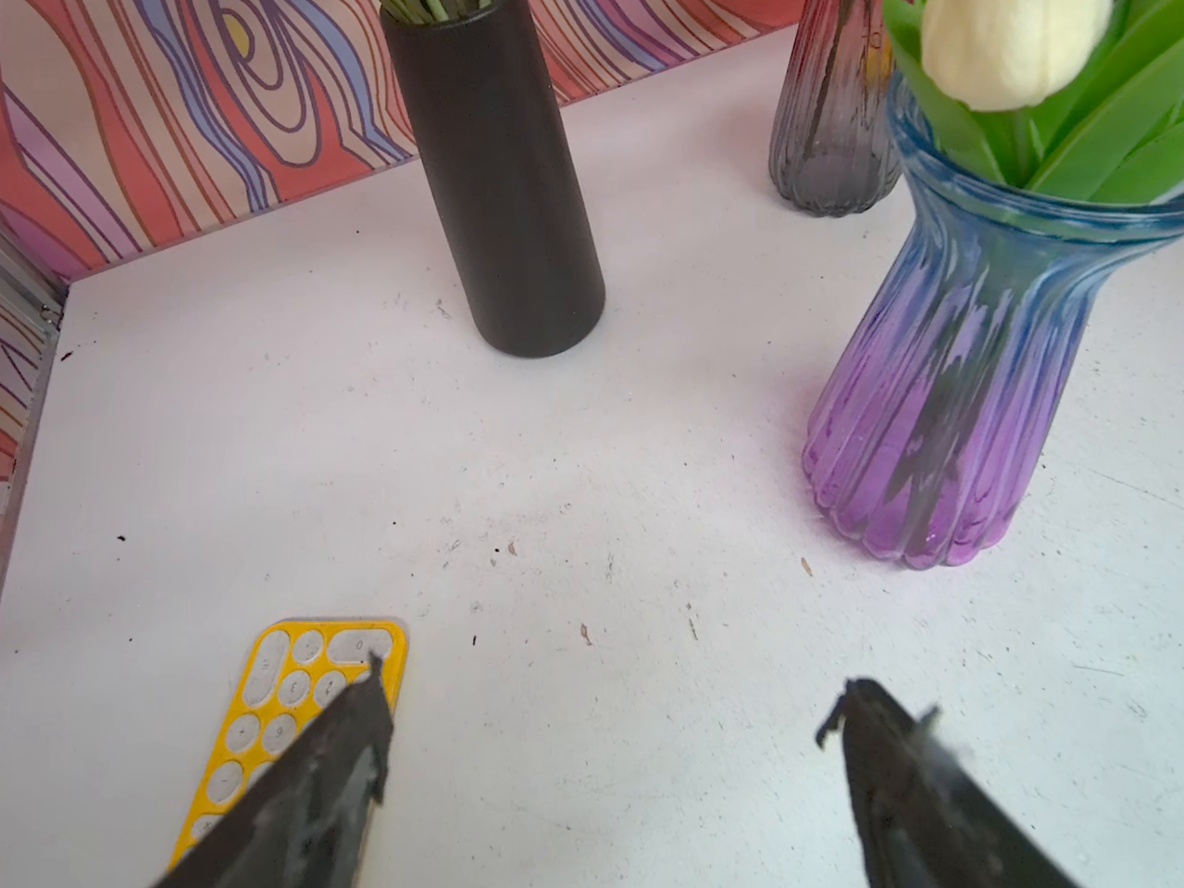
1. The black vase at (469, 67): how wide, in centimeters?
That'd be about 7.9cm.
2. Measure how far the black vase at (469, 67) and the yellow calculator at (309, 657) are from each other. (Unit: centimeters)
My estimate is 29.5cm.
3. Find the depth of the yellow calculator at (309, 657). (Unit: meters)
About 0.329m from the camera.
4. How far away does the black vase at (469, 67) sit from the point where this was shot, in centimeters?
The black vase at (469, 67) sits about 29.6cm away.
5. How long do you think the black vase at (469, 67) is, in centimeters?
20.2cm or so.
